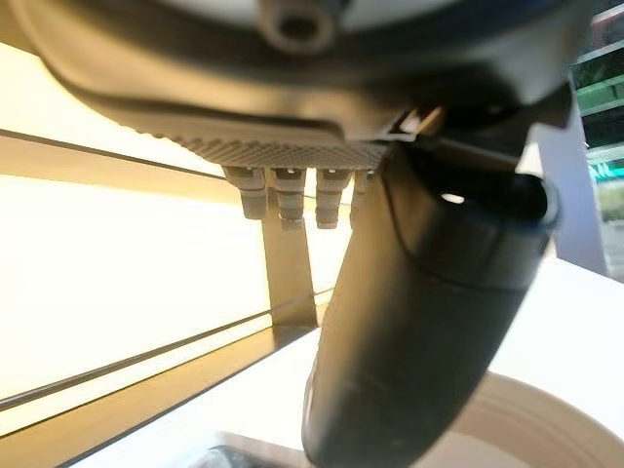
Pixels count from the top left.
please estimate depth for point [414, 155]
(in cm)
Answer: 5.7 centimeters
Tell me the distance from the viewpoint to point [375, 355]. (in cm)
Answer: 7.1 centimeters
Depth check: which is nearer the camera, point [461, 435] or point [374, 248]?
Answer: Point [374, 248]
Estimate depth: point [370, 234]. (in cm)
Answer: 6.6 centimeters
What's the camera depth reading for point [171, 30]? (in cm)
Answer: 4.6 centimeters
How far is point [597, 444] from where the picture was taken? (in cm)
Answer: 13.2 centimeters
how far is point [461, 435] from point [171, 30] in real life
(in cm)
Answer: 20.3 centimeters
